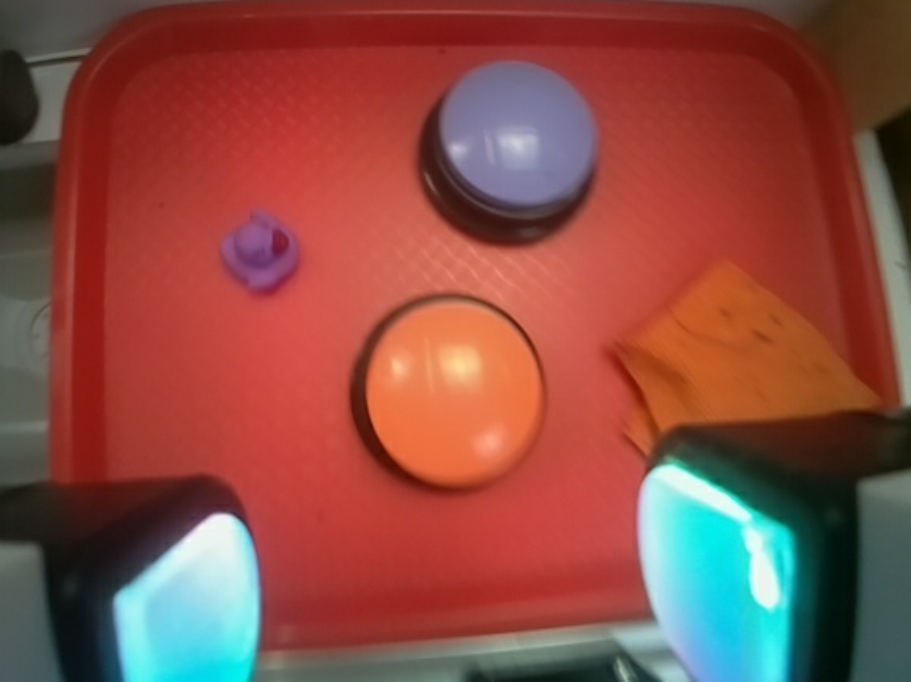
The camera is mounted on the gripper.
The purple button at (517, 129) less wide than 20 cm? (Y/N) Y.
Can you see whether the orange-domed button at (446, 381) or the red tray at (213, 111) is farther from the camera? The red tray.
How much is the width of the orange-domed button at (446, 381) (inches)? Approx. 3.1 in.
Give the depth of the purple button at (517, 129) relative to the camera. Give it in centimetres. Approx. 22.9 cm.
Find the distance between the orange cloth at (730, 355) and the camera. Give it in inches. Approx. 9.3 in.
